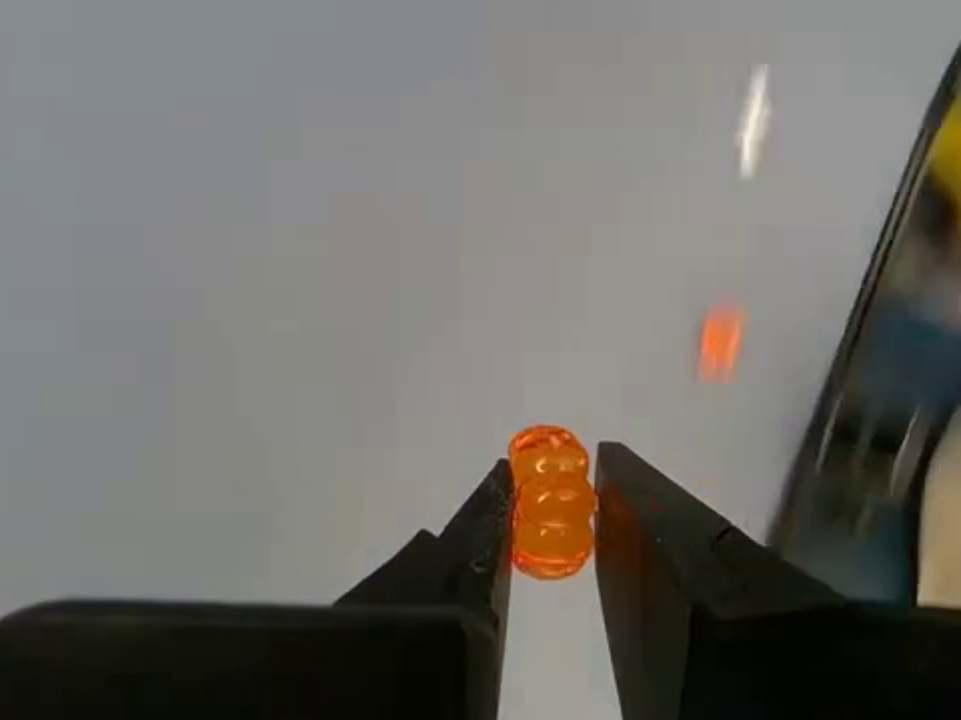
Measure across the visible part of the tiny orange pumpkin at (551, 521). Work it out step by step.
Actual span: about 2.4 cm
Edges: (550, 424), (553, 578)
Apparent span = sqrt((553 - 550)^2 + (578 - 424)^2) = 154 px
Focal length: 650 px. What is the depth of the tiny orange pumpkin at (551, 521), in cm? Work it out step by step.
Depth = focal length * actual span / apparent span = 650 * 2.4 / 154 = 10.1 cm
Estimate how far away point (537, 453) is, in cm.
9.9
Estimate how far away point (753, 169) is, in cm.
35.1
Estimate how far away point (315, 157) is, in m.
0.218
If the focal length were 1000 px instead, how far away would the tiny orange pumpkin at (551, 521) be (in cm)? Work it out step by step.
Depth = focal length * actual span / apparent span = 1000 * 2.4 / 154 = 15.6 cm
